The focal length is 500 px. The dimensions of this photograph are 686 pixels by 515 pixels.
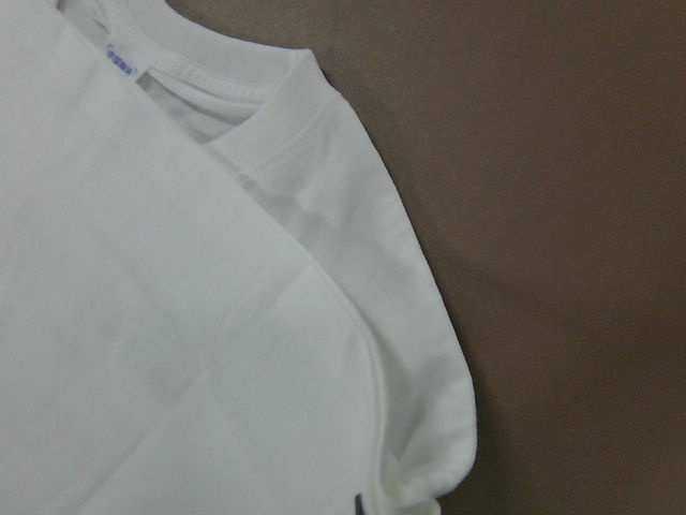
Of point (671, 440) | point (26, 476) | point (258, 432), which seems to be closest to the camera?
point (671, 440)

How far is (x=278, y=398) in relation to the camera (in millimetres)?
198

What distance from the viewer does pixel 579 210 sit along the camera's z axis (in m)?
0.181

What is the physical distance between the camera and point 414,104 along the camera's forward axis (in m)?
0.201

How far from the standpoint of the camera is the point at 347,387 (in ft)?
0.619

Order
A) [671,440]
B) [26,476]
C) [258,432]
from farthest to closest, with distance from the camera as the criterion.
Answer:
[26,476], [258,432], [671,440]

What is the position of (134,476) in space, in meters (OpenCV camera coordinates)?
(-0.089, 0.094, 0.211)

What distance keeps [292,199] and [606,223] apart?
121 mm

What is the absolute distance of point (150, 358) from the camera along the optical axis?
0.711ft

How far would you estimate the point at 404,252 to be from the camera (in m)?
0.194

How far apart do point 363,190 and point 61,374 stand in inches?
6.37

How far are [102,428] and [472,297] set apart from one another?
169 mm

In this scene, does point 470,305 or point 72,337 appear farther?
point 72,337

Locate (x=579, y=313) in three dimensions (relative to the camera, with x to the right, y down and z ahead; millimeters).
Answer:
(84, 21, 177)

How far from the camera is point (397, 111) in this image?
20.2 cm

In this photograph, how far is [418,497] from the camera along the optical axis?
0.537 ft

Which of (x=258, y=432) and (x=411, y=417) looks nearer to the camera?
(x=411, y=417)

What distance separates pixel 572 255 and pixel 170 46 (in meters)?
0.192

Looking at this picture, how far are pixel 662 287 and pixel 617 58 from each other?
0.282 ft

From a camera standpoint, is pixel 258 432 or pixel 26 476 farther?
pixel 26 476

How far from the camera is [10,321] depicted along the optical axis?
23.8cm

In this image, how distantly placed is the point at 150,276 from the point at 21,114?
0.359ft

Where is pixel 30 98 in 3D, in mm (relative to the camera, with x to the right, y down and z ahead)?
(-155, -78, 243)
